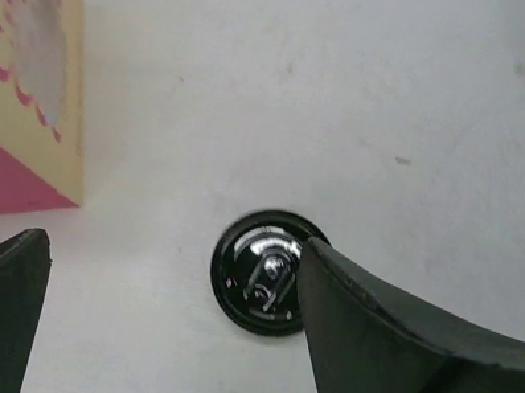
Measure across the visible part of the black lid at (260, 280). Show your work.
True span ≈ 8.7 cm
Endpoints: (247, 329), (279, 210)
Span in the image = sqrt((279 - 247)^2 + (329 - 210)^2) = 123 px
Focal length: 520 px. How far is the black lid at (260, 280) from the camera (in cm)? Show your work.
Depth = focal length * true span / span in the image = 520 * 8.7 / 123 = 36.8 cm
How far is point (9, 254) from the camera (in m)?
0.121
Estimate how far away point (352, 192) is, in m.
0.423
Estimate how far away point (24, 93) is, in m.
0.327
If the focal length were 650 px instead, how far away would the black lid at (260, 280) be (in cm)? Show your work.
Depth = focal length * true span / span in the image = 650 * 8.7 / 123 = 46.0 cm
